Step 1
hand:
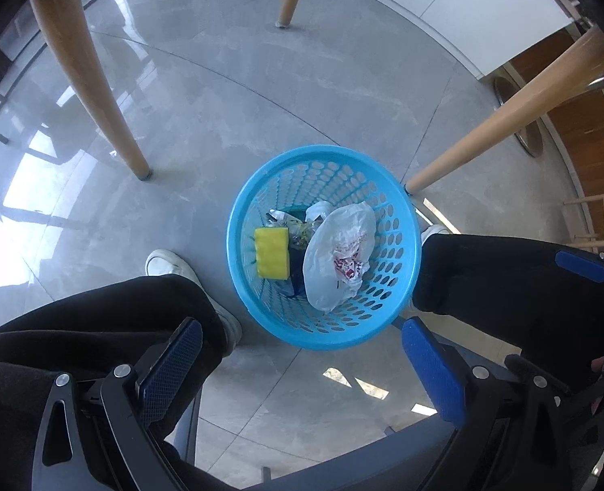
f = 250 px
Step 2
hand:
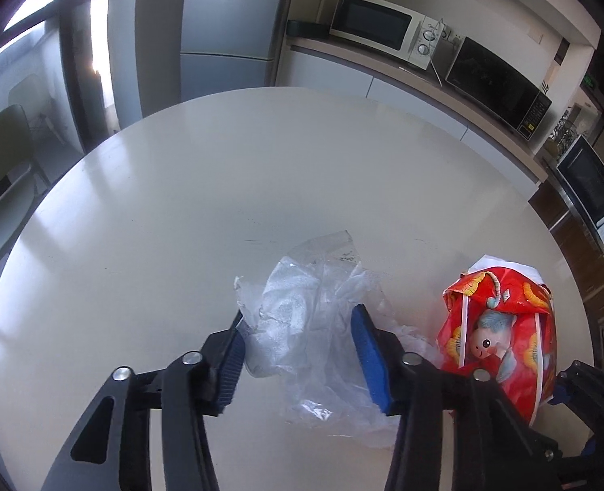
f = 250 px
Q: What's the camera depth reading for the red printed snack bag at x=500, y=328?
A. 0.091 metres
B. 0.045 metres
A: A
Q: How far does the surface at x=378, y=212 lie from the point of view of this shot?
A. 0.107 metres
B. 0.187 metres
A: B
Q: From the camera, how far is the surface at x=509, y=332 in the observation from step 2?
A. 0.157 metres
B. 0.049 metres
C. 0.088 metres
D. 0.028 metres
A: C
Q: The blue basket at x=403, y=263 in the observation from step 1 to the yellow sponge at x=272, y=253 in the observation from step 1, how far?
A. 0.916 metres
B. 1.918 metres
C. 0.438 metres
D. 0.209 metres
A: D
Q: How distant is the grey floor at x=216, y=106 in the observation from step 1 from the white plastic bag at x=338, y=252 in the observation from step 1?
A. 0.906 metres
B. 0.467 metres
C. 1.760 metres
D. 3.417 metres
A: B
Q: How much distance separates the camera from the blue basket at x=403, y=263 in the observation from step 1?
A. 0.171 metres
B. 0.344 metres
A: B
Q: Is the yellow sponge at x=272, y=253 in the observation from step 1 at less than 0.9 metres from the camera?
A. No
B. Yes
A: B
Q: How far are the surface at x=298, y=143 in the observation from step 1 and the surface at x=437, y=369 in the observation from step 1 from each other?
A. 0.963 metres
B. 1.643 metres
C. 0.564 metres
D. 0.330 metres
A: C
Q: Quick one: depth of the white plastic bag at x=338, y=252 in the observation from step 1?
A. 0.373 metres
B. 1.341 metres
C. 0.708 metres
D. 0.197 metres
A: A
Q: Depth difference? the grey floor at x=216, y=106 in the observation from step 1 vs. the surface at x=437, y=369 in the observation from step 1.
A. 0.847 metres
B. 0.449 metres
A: B
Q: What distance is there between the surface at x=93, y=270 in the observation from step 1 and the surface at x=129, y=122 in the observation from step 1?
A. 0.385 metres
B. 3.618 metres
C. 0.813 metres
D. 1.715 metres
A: A
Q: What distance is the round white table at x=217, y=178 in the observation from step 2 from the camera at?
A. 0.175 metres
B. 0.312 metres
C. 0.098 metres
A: A
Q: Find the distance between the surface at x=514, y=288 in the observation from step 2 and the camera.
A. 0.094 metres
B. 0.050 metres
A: A
